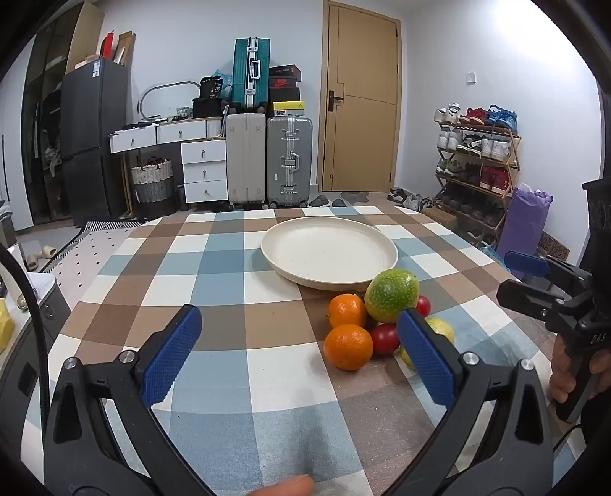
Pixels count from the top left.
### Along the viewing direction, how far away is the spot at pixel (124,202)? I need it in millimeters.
I'd say 1892 mm.

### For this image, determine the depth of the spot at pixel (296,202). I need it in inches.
Maybe 79 in.

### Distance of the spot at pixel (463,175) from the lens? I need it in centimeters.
Estimated at 155 cm.

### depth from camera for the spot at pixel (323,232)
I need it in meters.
The camera is 0.45 m from the spot at pixel (323,232).

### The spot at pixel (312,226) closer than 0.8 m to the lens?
yep

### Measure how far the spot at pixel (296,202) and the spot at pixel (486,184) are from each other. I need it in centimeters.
The distance is about 160 cm.

